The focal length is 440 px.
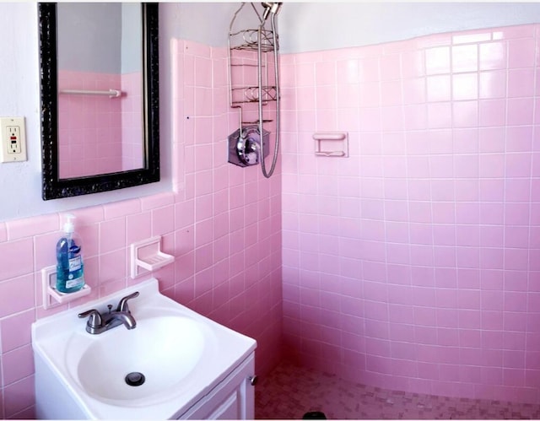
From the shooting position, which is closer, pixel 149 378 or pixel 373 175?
pixel 149 378

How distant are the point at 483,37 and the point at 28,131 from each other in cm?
157

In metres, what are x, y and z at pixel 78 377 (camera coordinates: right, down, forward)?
(-0.43, 0.38, 1.00)

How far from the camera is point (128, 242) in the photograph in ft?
4.30

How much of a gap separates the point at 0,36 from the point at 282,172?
1287 mm

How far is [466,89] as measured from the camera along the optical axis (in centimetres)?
170

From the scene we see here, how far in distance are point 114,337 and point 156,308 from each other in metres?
0.17

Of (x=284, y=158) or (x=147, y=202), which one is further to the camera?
(x=284, y=158)

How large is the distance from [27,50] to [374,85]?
1.28m

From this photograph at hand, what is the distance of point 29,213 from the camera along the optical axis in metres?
1.08

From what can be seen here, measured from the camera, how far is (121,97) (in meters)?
1.27

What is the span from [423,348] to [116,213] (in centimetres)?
143

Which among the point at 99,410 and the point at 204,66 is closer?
the point at 99,410

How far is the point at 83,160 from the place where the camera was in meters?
1.18

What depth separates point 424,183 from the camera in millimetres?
1807

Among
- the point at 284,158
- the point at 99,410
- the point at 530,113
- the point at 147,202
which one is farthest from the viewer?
the point at 284,158

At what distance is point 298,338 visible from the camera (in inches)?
85.8

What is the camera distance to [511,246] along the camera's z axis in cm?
175

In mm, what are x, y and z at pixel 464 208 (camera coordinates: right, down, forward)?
(782, -7, 1772)

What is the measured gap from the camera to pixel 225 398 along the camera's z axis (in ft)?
3.47

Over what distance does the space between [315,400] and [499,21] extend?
169cm

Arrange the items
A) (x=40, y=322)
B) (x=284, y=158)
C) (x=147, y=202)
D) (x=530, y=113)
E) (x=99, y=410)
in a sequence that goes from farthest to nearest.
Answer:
(x=284, y=158)
(x=530, y=113)
(x=147, y=202)
(x=40, y=322)
(x=99, y=410)

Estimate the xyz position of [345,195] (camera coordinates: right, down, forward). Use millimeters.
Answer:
(334, -67, 1949)
